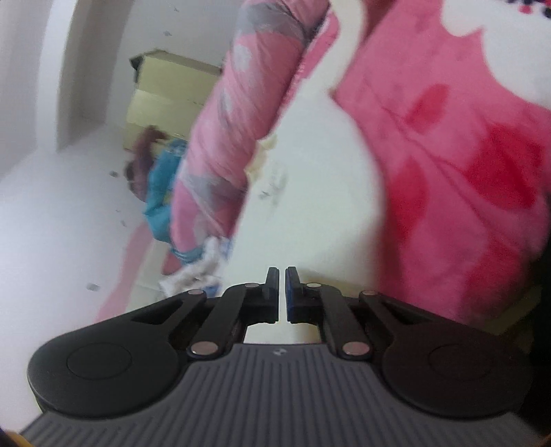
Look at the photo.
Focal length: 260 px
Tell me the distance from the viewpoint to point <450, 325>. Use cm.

Around 5.8 cm.

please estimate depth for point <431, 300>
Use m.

Around 0.113 m.

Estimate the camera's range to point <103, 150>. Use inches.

Around 89.0 in.

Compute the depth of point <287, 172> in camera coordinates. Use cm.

Around 41.2 cm.

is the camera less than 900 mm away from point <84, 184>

No.

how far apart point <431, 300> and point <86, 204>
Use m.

Around 2.372 m.

